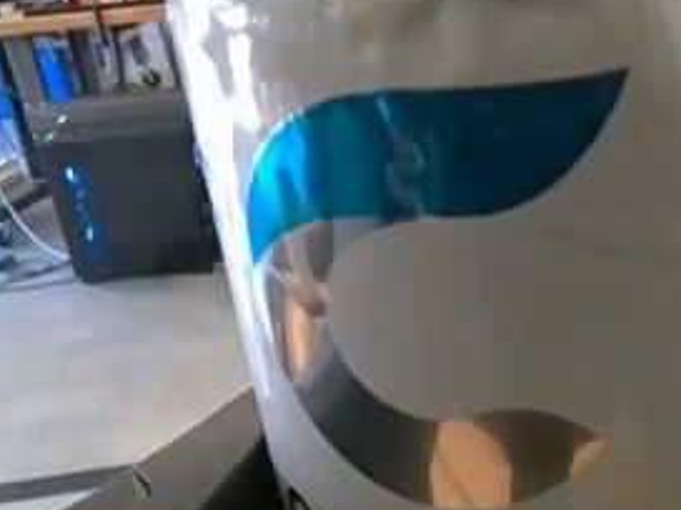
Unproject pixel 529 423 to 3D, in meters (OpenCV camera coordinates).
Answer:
(0.014, 0.013, 0.060)

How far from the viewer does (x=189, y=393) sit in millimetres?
2161

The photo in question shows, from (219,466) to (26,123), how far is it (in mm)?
3160

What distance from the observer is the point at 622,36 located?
4.8 cm

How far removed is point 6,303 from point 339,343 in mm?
2939

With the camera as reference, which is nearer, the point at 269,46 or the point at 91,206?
the point at 269,46

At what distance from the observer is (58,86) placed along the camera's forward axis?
3059 millimetres

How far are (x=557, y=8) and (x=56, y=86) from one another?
322.6cm

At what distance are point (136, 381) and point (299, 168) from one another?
2280 mm

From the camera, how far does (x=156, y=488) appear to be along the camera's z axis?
75 millimetres

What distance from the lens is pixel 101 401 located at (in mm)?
2188

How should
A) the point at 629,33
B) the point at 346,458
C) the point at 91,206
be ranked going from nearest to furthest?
1. the point at 629,33
2. the point at 346,458
3. the point at 91,206

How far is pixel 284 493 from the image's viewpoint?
0.084 meters

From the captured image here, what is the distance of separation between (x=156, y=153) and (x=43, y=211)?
98.7cm

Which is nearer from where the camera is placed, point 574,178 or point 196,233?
point 574,178

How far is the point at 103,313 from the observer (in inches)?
104.30

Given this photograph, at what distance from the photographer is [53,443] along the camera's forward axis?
6.717 ft

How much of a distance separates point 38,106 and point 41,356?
91.3 centimetres

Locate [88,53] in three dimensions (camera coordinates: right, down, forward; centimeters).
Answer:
(-86.9, -71.1, 304.6)

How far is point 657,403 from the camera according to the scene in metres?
0.059

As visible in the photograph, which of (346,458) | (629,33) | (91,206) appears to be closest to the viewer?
(629,33)

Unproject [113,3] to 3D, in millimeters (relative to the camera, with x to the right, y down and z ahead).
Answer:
(-721, -819, 2800)
